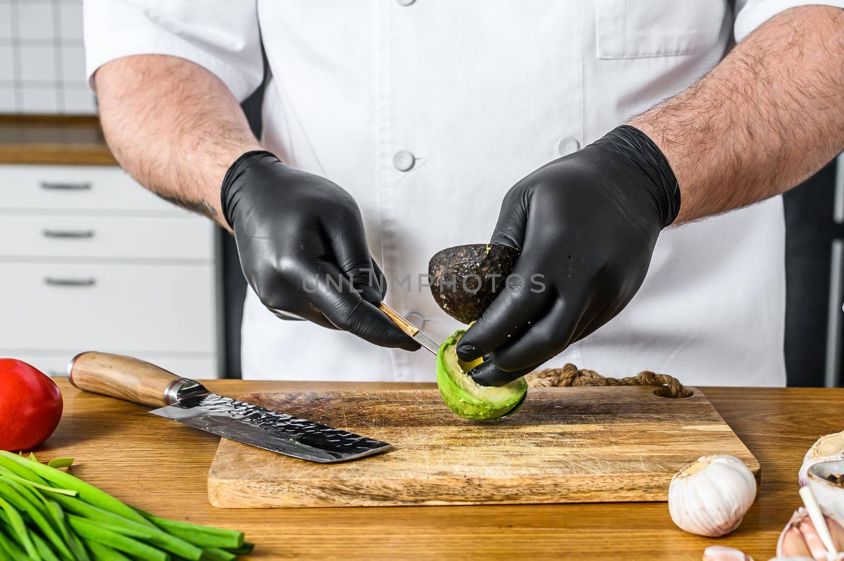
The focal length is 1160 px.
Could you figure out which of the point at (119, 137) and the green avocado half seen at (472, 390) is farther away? The point at (119, 137)
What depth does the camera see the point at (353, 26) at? 112 centimeters
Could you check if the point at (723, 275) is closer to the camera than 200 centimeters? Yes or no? Yes
